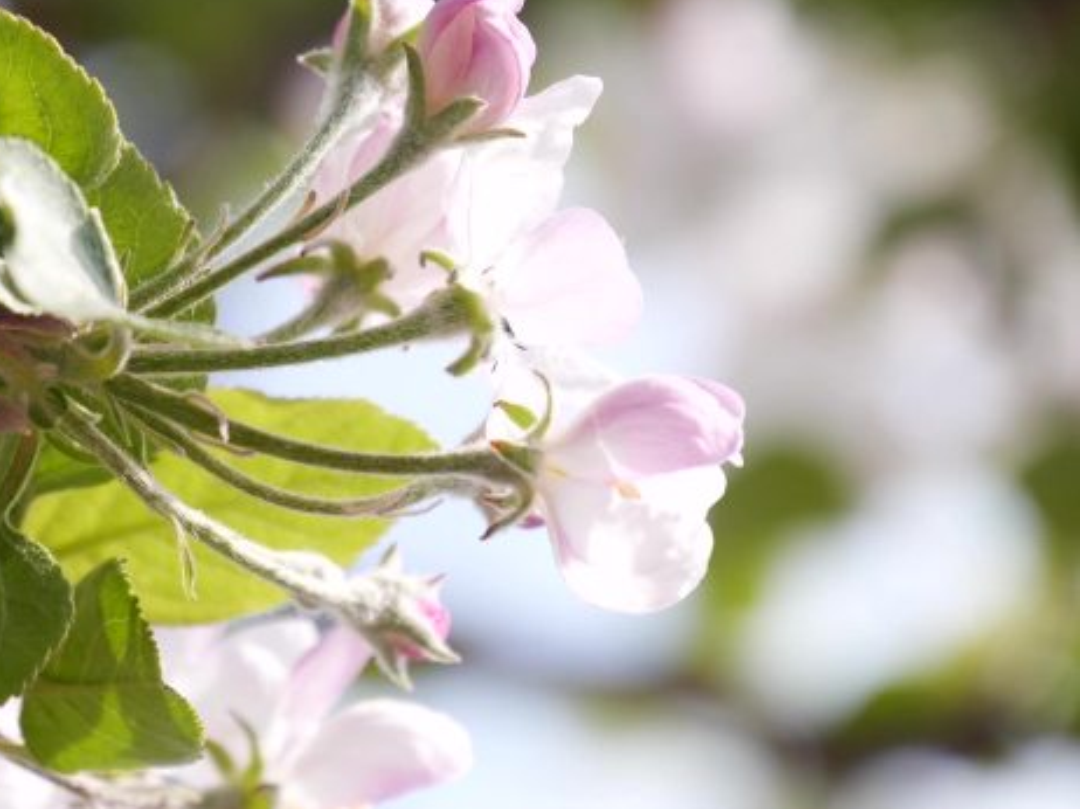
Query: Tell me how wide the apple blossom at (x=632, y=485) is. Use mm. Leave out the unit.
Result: 27
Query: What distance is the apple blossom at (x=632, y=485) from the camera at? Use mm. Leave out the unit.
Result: 405
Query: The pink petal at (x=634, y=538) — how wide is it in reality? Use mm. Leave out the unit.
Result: 17
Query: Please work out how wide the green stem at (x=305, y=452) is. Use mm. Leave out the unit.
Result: 2
